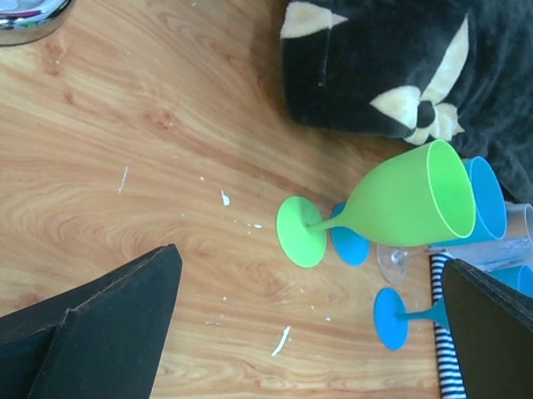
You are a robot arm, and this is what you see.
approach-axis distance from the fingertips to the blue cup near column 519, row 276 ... 0.163 meters
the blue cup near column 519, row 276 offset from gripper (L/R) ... 0.208 meters right
